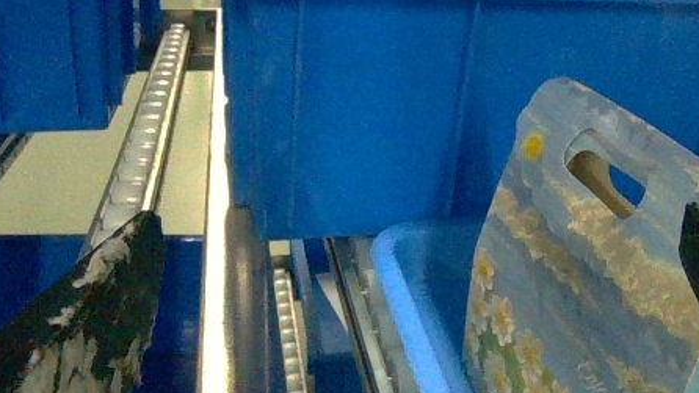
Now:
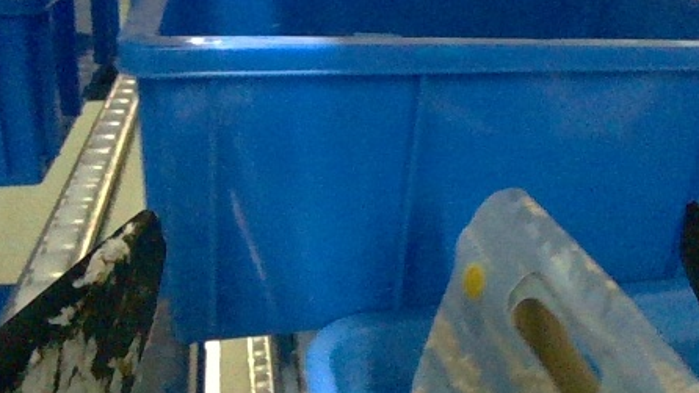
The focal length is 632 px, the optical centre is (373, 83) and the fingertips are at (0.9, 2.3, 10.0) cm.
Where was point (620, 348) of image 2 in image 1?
[661, 165]
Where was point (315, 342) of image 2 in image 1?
[377, 240]
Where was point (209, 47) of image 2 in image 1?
out of view
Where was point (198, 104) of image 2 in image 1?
[286, 18]
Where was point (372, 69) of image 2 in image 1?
out of view
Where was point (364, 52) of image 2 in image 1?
out of view
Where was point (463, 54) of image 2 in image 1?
out of view
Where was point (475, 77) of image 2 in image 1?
[521, 4]
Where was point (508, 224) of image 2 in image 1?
[561, 100]
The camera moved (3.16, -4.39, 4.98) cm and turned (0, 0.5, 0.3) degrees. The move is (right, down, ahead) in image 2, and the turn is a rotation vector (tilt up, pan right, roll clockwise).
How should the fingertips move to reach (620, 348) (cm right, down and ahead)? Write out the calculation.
In image 1: (661, 165)
Lens distortion: small
With the camera's turn undone = (661, 165) rotated by (0, -0.5, -0.3) degrees = (655, 163)
Disparity in y = 163 − 348 = -185 px
Pixels from centre = 163 − 83 = 80 px
Depth = (focal length × move down − pixels from centre × move ahead) / disparity = (632 × (-4.39) − 80 × 4.98) / (-185) = (-2774.48 − 398.4) / (-185) = -3172.88 / (-185) = 17.2 cm
Right of the camera ≈ 6.8 cm
Down from the camera ≈ 7.3 cm
Offset = (right, down, depth) − fingertips = (6.8, 7.3, 17.2) − (0.9, 2.3, 10.0) = (5.9, 5.0, 7.2) cm
Between the fingers? no
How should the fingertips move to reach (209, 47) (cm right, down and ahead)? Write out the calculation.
In image 1: out of view, so can't triangulate
Estimated depth ≈ 27.6 cm
Right of the camera = (x − centre x) × depth / focal length = (209 − 373) × 27.6 / 632 = -7.2 cm
Down from the camera = (y − centre y) × depth / focal length = (47 − 83) × 27.6 / 632 = -1.6 cm
Offset = (right, down, depth) − fingertips = (-7.2, -1.6, 27.6) − (0.9, 2.3, 10.0) = (-8.1, -3.9, 17.6) cm
Between the fingers? no
